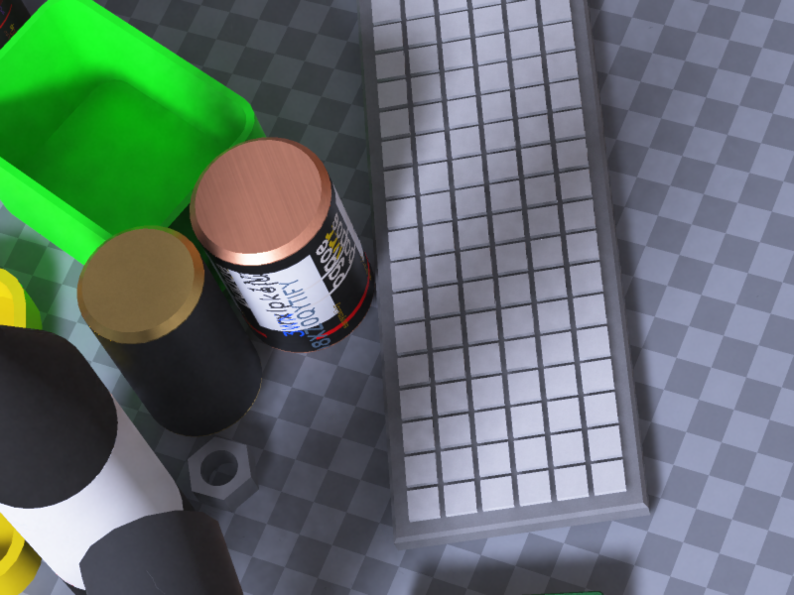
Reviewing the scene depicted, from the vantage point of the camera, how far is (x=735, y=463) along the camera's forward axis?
4.275 feet

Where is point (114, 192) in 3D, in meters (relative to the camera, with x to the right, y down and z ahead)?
(-0.159, -0.059, 1.453)

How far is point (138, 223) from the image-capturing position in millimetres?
1440

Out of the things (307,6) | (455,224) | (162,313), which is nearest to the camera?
(162,313)

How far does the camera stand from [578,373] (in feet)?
4.360

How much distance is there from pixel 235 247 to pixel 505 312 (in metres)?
0.153

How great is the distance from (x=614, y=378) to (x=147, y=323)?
0.794ft

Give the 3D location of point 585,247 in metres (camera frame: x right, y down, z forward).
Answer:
(0.099, -0.026, 1.358)

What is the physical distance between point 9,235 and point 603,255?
0.343 meters

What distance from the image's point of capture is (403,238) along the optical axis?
1384mm

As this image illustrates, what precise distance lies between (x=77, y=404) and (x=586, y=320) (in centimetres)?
29.6

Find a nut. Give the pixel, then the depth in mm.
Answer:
(218, 457), 1356 mm

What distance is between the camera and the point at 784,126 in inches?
54.55

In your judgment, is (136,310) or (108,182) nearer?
(136,310)

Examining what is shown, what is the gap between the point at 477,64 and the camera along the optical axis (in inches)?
56.21

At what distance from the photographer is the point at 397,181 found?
1.401 metres

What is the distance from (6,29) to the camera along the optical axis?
1.444 m

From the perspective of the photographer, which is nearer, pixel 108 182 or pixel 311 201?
pixel 311 201
